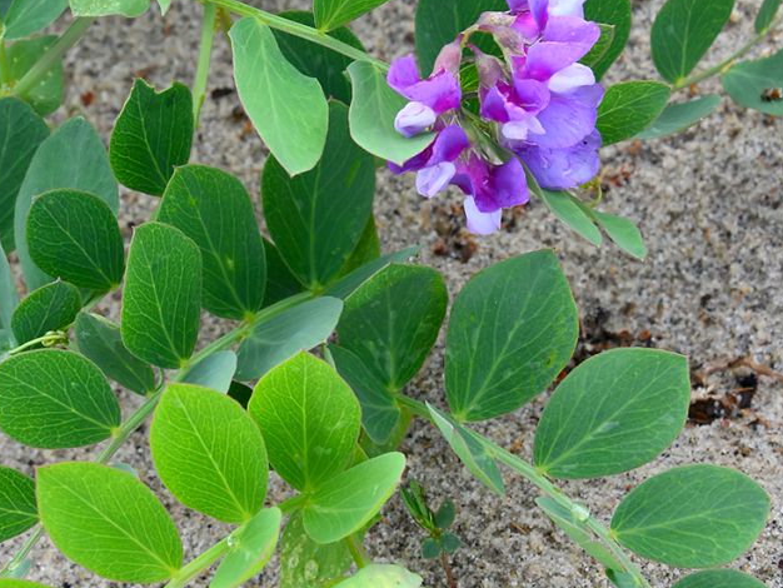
(1) What depth does the camera see the purple pea flower at? (Unit: m)
Solution: 0.437 m
(2) To grasp the green leaf located at (320, 205), what opening width is needed? (Unit: m)
Solution: 0.022 m
(3) Compute the real length of the green leaf located at (320, 205). (Unit: m)
Solution: 0.036 m
(4) What's the as-the-crow-flies distance from the green leaf located at (320, 205) to the purple pea flower located at (510, 98)? (Unit: m)
Solution: 0.060 m
